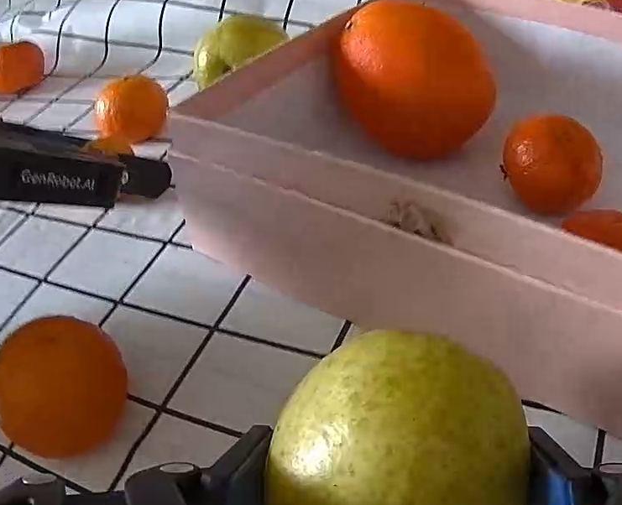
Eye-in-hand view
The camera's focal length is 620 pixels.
Input: How much distance separates the camera from the surface at (582, 488)? [cm] Don't use digits.
Output: nine centimetres
Input: camera distance: the surface at (389, 130) less than the surface at (413, 288)?
Output: nope
Input: Report the depth value at the surface at (496, 463). [cm] Don't use digits.
Output: ten centimetres
Input: How much distance separates the camera from the surface at (539, 468)? [cm] Don't use digits.
Output: eleven centimetres
